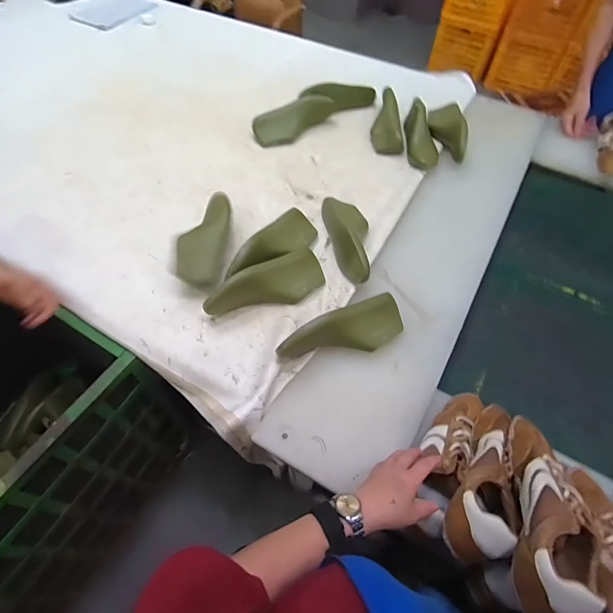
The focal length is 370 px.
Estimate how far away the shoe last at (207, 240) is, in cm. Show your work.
Endpoints: (216, 192), (197, 288)
Actual span ≈ 21.5 cm
Span in pixels = √((216 - 197)² + (288 - 192)²) = 98 px
Depth = focal length × actual span / span in pixels = 370 × 21.5 / 98 = 81.2 cm
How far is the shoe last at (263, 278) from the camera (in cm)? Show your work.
Endpoints: (203, 309), (321, 268)
Actual span ≈ 25.2 cm
Span in pixels = √((321 - 203)² + (309 - 268)²) = 125 px
Depth = focal length × actual span / span in pixels = 370 × 25.2 / 125 = 74.6 cm
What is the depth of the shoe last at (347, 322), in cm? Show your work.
Endpoints: (278, 357), (400, 314)
Actual span ≈ 24.3 cm
Span in pixels = √((400 - 278)² + (357 - 314)²) = 129 px
Depth = focal length × actual span / span in pixels = 370 × 24.3 / 129 = 69.7 cm
